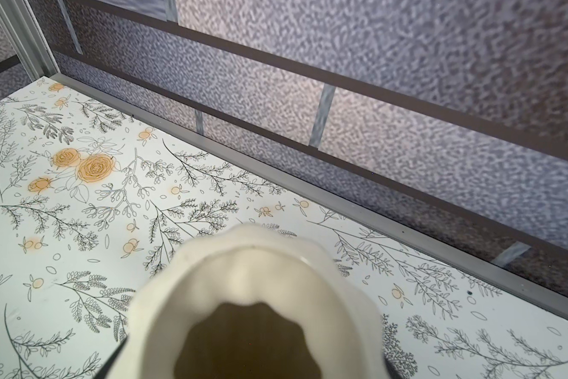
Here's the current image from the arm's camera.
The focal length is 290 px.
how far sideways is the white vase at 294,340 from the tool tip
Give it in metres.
Roughly 0.015 metres to the right for the white vase at 294,340.
